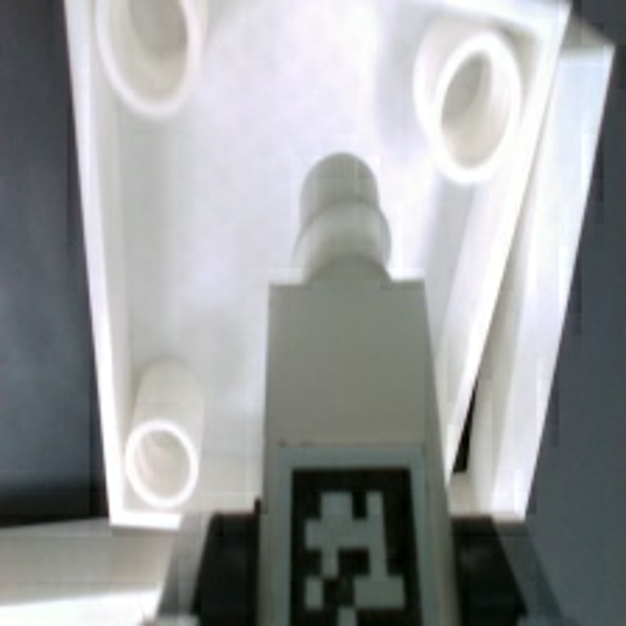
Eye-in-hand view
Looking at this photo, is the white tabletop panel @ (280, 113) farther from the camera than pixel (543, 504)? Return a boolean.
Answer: false
